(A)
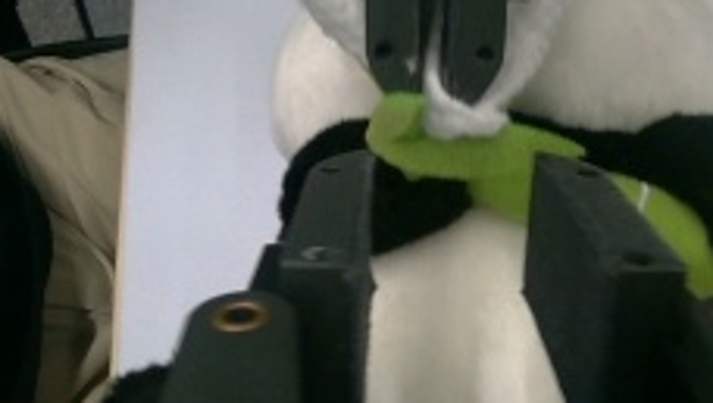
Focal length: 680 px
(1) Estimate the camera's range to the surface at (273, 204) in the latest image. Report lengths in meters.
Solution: about 0.261 m
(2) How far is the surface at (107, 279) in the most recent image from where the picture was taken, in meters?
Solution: about 0.396 m
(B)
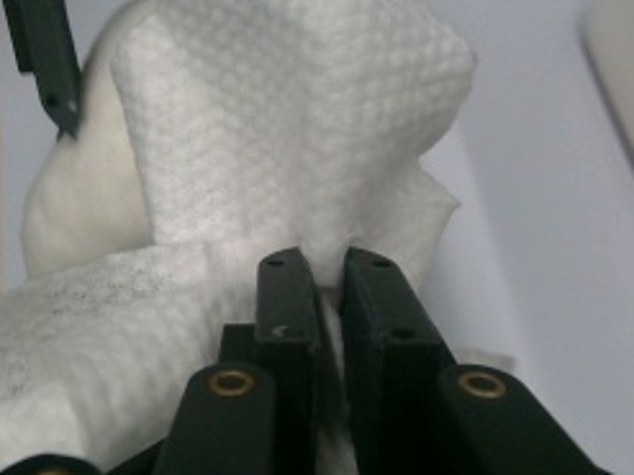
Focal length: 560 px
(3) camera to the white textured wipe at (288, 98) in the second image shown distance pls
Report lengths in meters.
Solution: about 0.114 m
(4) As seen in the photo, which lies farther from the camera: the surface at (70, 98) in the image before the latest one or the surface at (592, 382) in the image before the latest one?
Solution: the surface at (70, 98) in the image before the latest one
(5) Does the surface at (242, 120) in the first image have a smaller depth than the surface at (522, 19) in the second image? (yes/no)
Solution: yes
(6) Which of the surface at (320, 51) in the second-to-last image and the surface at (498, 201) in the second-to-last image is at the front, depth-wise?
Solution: the surface at (498, 201) in the second-to-last image
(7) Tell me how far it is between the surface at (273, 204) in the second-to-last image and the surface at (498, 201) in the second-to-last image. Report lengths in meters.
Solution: about 0.138 m
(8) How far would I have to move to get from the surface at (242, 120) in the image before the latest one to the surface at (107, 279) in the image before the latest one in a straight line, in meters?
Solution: about 0.171 m
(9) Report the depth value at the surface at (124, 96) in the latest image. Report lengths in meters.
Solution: about 0.136 m
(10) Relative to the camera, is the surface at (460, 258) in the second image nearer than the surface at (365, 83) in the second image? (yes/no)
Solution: no
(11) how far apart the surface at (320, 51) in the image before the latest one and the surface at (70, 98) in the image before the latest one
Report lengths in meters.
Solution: about 0.275 m
